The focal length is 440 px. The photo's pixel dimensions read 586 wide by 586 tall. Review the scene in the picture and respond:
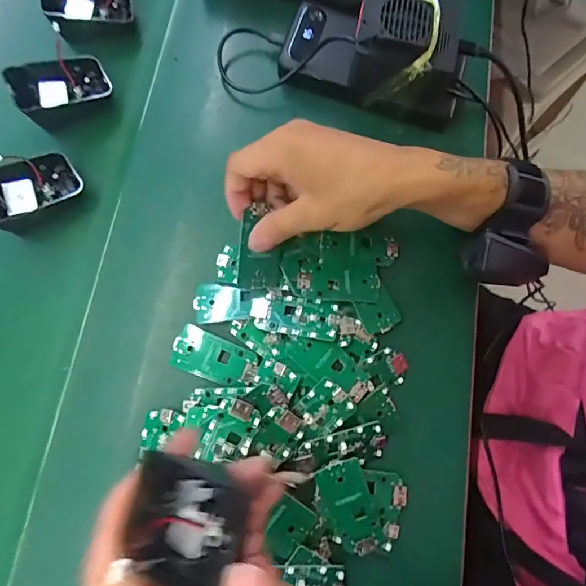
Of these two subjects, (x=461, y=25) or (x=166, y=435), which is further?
(x=461, y=25)

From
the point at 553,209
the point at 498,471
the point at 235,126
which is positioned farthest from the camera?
the point at 498,471

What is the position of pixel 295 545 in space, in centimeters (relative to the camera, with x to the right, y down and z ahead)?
(0.4, 16.3, 30.1)

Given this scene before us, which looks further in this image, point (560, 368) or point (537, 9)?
point (537, 9)

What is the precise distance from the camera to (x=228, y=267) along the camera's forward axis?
1.125ft

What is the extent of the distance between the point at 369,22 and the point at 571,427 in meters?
0.385

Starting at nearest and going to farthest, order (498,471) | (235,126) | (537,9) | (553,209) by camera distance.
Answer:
1. (553,209)
2. (235,126)
3. (498,471)
4. (537,9)

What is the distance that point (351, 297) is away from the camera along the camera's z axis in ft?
1.087

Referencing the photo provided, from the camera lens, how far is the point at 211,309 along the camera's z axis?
1.095 feet

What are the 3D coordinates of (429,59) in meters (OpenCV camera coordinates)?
(0.102, -0.174, 0.303)

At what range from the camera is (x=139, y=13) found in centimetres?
39.8

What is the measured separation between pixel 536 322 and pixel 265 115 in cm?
36.2

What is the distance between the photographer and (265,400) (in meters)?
0.303

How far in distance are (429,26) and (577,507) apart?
0.407m

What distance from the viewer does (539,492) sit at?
389 millimetres

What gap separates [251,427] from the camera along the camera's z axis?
0.300 m

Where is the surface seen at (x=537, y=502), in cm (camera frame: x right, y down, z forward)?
(22.0, 18.6, 39.0)

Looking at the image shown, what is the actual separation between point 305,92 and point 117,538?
336 mm

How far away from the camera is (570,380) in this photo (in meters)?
0.403

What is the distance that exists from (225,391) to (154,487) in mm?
119

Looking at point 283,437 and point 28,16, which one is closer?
point 283,437

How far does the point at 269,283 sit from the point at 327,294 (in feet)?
0.150

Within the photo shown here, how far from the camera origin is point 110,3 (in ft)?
1.224
